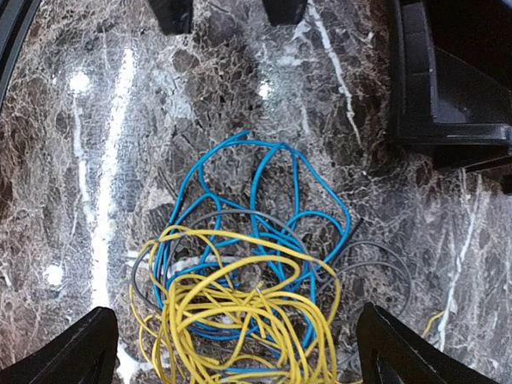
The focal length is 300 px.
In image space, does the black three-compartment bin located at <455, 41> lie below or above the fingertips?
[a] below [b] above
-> [b] above
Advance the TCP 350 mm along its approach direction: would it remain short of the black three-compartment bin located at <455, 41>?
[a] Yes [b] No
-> [b] No
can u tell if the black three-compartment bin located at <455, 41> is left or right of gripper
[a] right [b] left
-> [a] right
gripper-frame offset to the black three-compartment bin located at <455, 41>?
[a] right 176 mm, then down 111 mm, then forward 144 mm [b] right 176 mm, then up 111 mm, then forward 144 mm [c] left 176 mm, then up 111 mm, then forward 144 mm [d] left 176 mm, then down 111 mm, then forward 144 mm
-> [b] right 176 mm, then up 111 mm, then forward 144 mm
